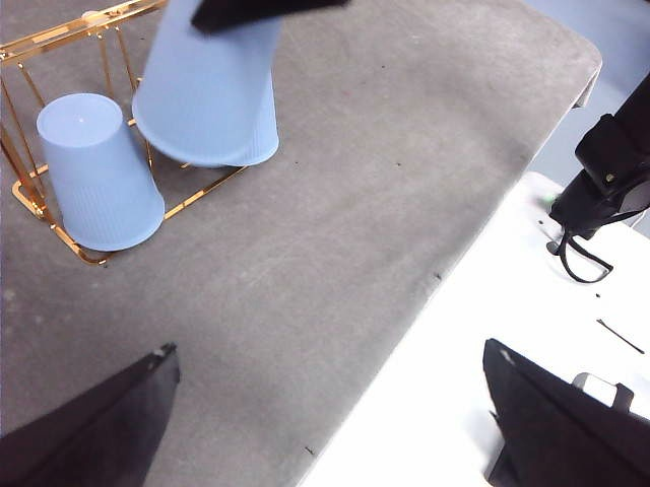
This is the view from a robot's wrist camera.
What's the camera depth reading for the point at <548, 377>? I need it in centimeters. No need to be exact. Say it as you would aloud.
Answer:
ten centimetres
Estimate the distance from the camera to the grey table @ <365, 212>. I need it in centimeters. No need to be exact. Say it as you would aloud. If it isn't there, say missing.
Answer:
fifty-three centimetres
Tell me the distance between the camera and the point at <385, 141>. I need it in centimeters. No need to be exact. Say it as you would aloud.
Answer:
sixty centimetres
Find the held cup and give the pixel. If it isn't there, say missing.
Answer:
<204, 85>
